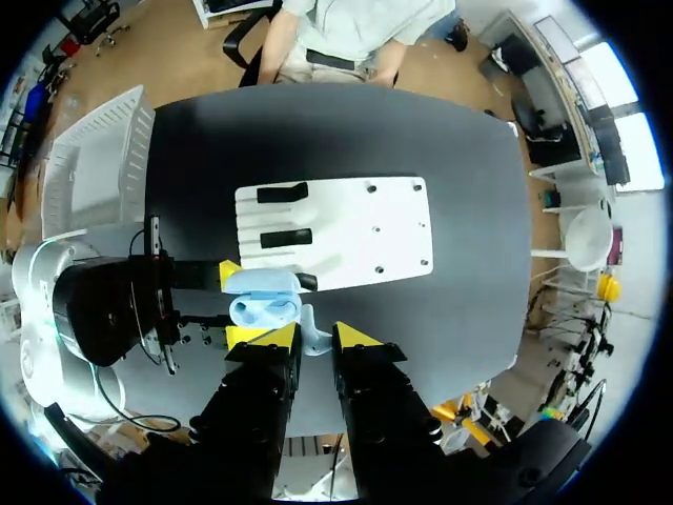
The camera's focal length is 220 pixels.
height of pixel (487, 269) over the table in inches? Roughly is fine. Its height is 0 inches.
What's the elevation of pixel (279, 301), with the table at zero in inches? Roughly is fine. It's 7 inches up.
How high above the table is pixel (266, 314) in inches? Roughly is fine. It's 7 inches up.
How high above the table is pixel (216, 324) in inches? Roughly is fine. It's 7 inches up.
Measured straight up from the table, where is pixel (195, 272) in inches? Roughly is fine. Its height is 7 inches.
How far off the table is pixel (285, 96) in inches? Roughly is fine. Its height is 0 inches.
